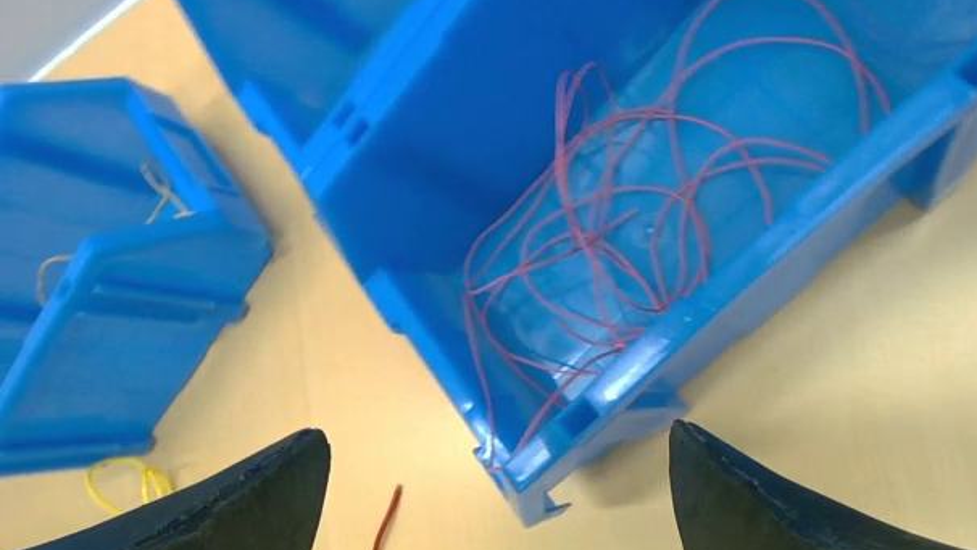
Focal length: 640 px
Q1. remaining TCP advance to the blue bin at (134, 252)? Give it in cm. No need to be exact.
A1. 18 cm

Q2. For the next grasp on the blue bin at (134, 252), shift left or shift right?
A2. left

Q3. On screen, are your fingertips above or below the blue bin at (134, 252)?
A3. below

